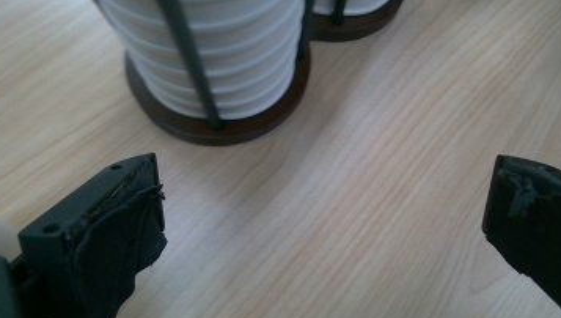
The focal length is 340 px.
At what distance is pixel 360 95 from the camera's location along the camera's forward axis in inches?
8.20

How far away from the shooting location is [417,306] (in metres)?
0.17

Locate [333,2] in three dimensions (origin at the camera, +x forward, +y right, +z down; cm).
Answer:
(20.2, 3.2, -9.3)

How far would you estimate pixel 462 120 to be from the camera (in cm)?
20.6

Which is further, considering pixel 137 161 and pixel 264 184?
pixel 264 184

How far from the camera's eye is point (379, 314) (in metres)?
0.16

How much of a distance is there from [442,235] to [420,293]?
0.109 ft

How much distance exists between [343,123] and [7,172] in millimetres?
183

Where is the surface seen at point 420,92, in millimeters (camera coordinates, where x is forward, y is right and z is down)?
(211, 87, -42)

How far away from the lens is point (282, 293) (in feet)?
0.54

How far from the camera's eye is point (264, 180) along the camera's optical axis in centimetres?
18.5

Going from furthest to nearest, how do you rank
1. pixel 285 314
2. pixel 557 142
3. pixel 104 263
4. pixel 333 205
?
1. pixel 557 142
2. pixel 333 205
3. pixel 285 314
4. pixel 104 263

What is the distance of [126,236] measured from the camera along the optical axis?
0.246 ft

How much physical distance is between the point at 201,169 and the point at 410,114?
12.7cm

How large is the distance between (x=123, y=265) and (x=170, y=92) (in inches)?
4.25

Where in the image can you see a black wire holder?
(217,122)

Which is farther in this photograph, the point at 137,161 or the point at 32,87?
the point at 32,87

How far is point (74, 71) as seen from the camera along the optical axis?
0.670ft
